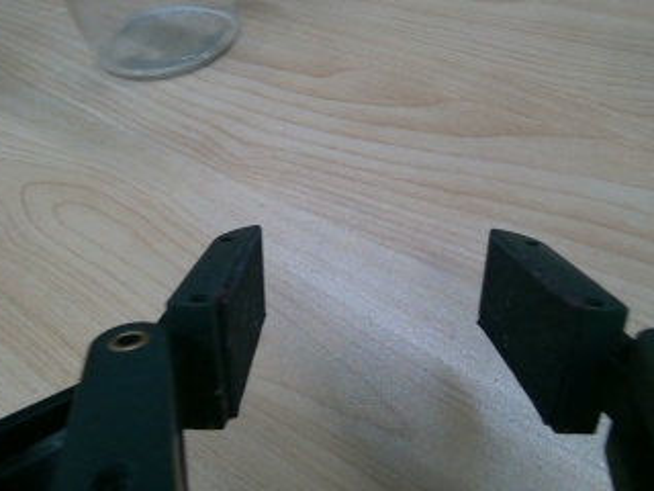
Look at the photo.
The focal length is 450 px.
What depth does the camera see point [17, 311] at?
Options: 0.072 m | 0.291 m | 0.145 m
0.145 m
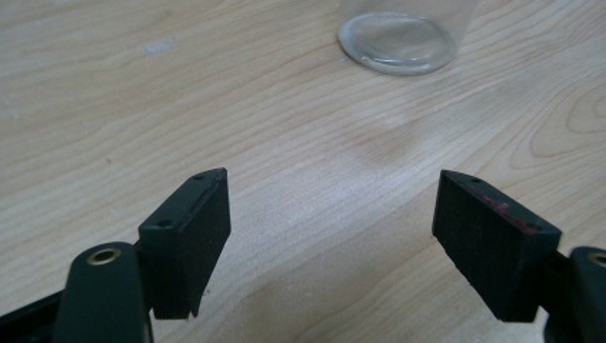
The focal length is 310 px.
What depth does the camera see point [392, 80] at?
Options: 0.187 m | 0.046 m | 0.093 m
0.187 m
